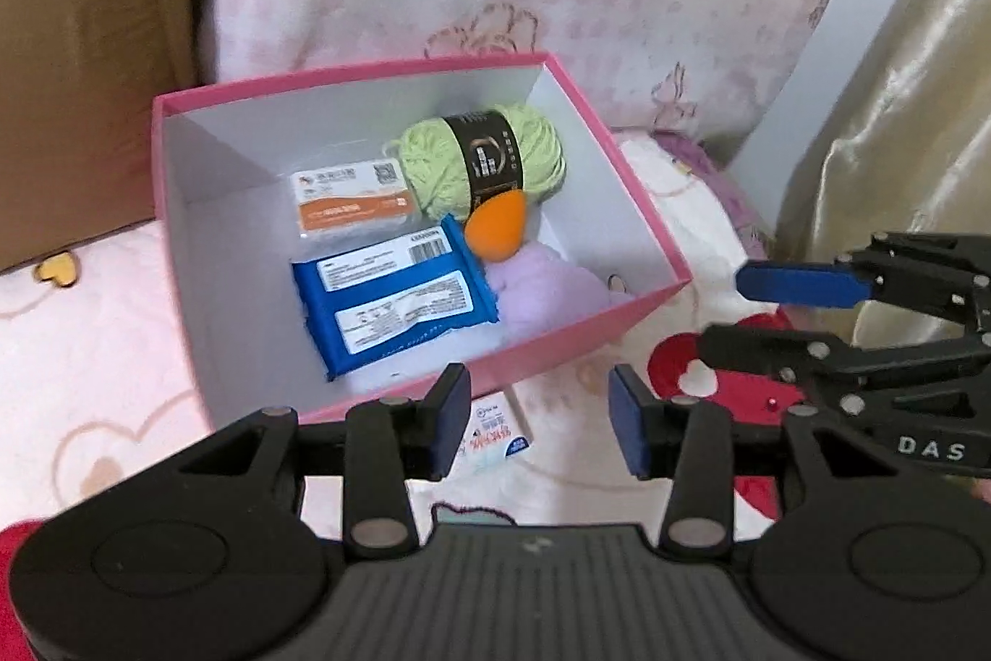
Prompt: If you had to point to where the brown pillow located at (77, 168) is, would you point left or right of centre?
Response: left

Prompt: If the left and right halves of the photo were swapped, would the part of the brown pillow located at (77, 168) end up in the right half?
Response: yes

